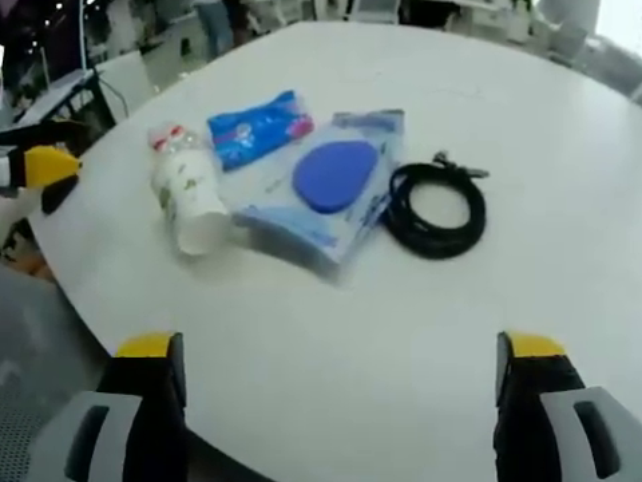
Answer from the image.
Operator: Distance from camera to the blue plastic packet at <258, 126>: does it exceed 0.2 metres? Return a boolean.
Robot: true
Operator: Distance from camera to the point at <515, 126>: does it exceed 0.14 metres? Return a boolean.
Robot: true
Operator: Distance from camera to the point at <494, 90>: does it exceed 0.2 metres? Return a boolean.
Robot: true
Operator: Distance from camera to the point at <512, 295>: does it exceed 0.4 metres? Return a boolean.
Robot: false
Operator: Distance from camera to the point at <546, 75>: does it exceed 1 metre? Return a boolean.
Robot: false
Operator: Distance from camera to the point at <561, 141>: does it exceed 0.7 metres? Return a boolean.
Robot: false
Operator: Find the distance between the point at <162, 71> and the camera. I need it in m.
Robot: about 3.304 metres
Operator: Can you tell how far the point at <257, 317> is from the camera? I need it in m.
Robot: about 0.204 metres
